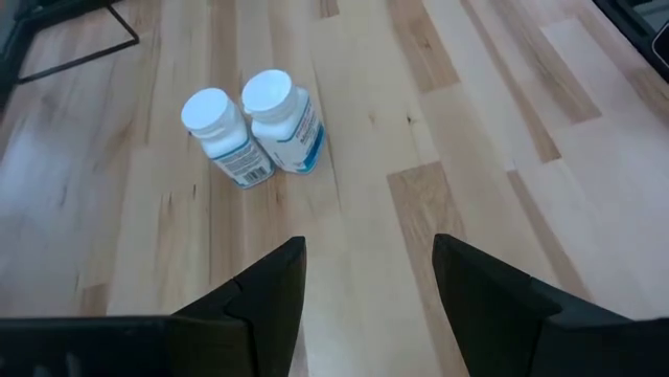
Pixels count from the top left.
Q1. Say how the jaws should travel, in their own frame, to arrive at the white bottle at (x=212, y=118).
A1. left 10.2 centimeters; up 2.1 centimeters; forward 15.3 centimeters

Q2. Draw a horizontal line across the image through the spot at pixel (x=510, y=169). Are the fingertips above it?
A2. no

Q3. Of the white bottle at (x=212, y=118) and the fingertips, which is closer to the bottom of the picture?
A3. the fingertips

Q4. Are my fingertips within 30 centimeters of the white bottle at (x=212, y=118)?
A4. yes

